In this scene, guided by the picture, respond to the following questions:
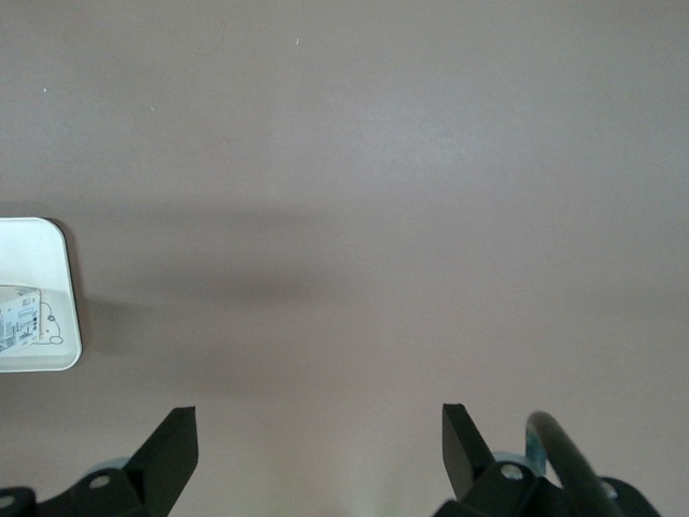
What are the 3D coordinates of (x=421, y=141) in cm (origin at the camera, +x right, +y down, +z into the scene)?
(9.7, -15.5, 54.3)

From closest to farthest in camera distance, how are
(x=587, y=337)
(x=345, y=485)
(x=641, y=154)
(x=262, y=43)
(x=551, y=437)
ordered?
(x=551, y=437), (x=262, y=43), (x=641, y=154), (x=587, y=337), (x=345, y=485)

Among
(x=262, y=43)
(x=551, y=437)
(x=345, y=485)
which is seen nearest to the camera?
(x=551, y=437)

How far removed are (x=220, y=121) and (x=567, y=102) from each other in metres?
0.450

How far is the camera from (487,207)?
0.563m

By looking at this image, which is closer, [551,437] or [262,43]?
[551,437]

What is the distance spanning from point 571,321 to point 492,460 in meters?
0.563

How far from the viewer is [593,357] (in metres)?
0.613

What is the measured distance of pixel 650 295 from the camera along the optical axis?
59.3 cm

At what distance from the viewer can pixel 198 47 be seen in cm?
51.5

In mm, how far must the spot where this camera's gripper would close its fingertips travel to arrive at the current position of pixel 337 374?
461

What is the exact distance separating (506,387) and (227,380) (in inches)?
16.32

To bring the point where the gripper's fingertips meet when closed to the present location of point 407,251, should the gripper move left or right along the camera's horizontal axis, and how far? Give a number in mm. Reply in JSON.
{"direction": "right", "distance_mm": 94}

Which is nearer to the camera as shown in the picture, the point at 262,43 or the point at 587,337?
the point at 262,43

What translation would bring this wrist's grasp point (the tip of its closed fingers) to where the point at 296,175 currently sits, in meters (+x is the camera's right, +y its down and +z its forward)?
(-0.056, -0.172, 0.386)

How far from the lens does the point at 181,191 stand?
552 millimetres

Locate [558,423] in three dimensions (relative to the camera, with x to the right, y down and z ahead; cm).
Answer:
(32.3, 25.1, 63.4)

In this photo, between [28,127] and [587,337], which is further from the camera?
[587,337]

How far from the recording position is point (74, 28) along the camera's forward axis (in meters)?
0.510

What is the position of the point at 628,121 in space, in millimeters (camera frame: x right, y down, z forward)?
(368, -182, 541)

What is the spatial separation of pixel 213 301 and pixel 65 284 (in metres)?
0.204

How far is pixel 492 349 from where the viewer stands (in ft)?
1.992

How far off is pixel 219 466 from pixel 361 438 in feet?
0.741

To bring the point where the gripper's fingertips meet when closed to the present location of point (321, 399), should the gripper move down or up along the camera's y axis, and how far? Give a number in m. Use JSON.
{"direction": "down", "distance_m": 0.147}

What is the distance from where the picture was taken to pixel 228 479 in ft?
2.127

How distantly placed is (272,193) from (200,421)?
36.1cm

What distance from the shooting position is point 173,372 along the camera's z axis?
1.992ft
